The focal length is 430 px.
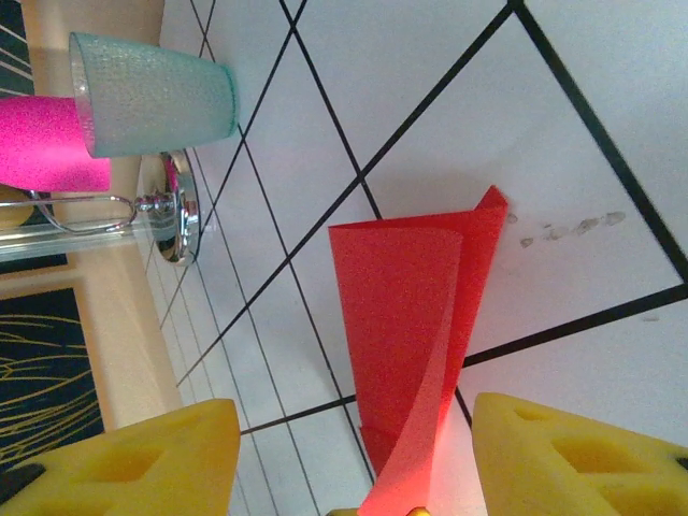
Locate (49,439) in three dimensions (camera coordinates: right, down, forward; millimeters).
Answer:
(-447, 268, 639)

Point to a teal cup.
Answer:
(152, 96)

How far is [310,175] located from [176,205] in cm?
23.1

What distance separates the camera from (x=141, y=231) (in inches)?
27.44

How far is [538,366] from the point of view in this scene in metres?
0.15

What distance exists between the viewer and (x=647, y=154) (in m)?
0.11

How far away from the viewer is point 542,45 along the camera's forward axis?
0.13m

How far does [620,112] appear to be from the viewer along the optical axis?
0.381 ft

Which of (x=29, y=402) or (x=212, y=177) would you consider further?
(x=29, y=402)

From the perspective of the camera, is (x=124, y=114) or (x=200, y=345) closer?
(x=124, y=114)

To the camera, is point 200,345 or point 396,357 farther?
point 200,345

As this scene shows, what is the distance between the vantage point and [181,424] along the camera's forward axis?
7.8 centimetres

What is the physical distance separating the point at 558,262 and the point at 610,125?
0.143ft

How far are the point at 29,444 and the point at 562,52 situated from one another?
804 mm

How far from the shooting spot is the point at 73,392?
2.218 ft

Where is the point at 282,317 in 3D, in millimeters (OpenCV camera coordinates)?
(-46, 41, 316)

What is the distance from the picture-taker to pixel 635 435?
2.70 inches

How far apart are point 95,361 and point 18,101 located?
503 millimetres
